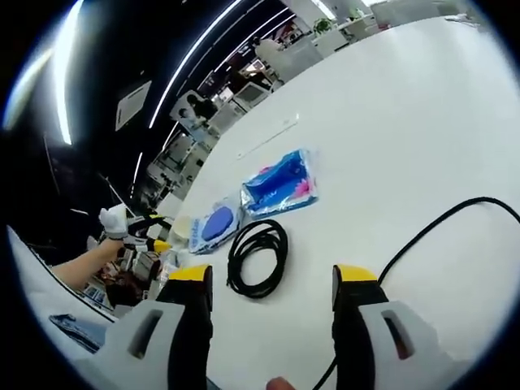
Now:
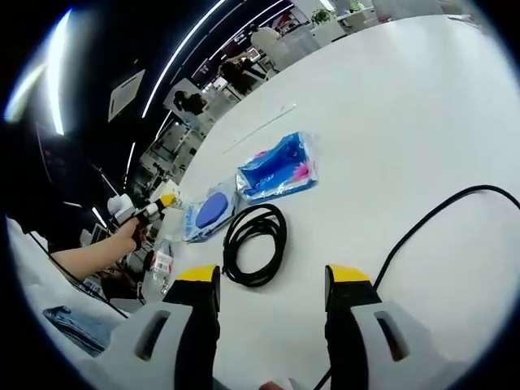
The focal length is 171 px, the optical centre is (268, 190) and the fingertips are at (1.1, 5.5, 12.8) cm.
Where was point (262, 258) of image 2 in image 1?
[264, 271]
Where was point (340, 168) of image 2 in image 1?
[339, 184]
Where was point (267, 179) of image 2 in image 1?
[270, 195]
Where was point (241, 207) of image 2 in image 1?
[245, 222]
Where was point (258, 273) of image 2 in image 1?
[260, 285]
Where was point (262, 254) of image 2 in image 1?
[264, 267]
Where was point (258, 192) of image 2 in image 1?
[262, 208]
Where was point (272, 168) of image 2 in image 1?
[275, 184]
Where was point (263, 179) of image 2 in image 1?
[267, 194]
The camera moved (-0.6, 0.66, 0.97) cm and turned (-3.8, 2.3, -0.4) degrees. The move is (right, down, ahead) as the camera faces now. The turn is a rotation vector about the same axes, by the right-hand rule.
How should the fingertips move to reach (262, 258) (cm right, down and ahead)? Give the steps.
In image 1: (264, 271)
Lens distortion: small
With the camera's turn undone = (264, 271) rotated by (3.8, -2.3, 0.4) degrees = (257, 258)
Disparity in x = 257 − 262 = -5 px, too small to triangulate
Estimated depth ≈ 20.3 cm
Right of the camera ≈ -0.8 cm
Down from the camera ≈ 8.6 cm
From the fingertips = (right, down, depth) − fingertips = (-0.8, 8.6, 20.3) − (1.1, 5.5, 12.8) = (-1.9, 3.1, 7.5) cm
Between the fingers? no
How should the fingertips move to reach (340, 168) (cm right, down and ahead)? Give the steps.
In image 1: (339, 184)
Lens distortion: small
With the camera's turn undone = (339, 184) rotated by (3.8, -2.3, 0.4) degrees = (331, 173)
Disparity in x = 331 − 340 = -9 px, too small to triangulate
Estimated depth ≈ 19.7 cm
Right of the camera ≈ 8.8 cm
Down from the camera ≈ -2.7 cm
From the fingertips = (right, down, depth) − fingertips = (8.8, -2.7, 19.7) − (1.1, 5.5, 12.8) = (7.7, -8.2, 6.9) cm
Between the fingers? no
